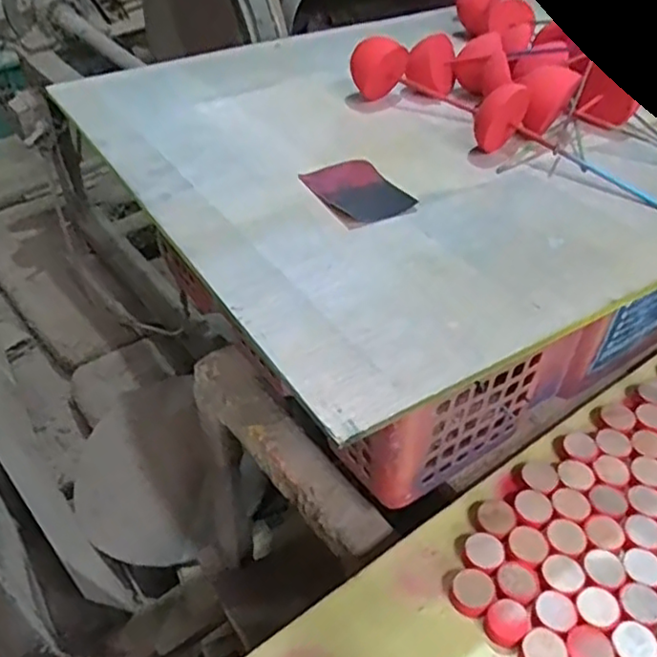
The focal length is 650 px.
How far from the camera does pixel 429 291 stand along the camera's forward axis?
279mm

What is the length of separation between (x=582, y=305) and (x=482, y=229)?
0.068 m

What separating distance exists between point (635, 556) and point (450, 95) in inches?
12.40

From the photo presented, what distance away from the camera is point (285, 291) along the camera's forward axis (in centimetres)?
28.0

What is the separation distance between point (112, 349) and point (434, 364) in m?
1.133

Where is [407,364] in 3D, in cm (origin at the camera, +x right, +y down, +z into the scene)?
(3.0, 1.3, 24.4)

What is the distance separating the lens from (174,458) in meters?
1.006

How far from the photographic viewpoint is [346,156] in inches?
14.76

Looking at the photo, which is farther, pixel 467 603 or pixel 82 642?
pixel 82 642

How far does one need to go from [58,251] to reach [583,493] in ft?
4.397

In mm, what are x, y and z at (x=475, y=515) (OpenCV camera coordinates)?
(86, 110, 383)

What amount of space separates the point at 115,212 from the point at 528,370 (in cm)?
128.3

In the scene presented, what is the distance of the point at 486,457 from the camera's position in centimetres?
42.7

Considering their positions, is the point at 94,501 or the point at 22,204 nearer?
the point at 94,501

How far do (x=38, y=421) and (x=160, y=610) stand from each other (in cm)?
51.8

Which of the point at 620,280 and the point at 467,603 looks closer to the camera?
the point at 620,280

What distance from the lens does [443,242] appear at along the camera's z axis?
309 mm

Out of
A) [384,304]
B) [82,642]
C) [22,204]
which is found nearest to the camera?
[384,304]

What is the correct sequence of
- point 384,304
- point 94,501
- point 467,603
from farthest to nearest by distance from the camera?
point 94,501 → point 467,603 → point 384,304

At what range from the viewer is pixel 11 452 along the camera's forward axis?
3.390 feet

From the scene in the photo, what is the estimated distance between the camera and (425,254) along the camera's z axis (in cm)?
30.0

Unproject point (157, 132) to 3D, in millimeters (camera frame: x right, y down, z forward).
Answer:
(-107, -122, 405)

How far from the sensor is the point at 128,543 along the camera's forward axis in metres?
0.983
